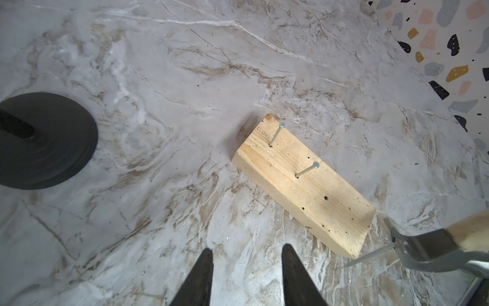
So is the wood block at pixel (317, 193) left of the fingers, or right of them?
right

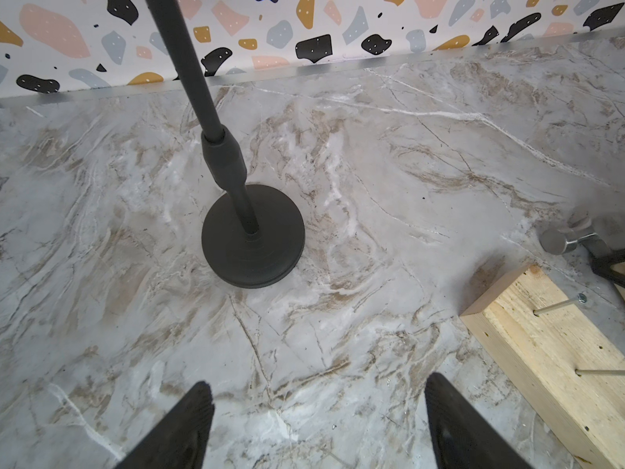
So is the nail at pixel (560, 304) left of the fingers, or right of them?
right

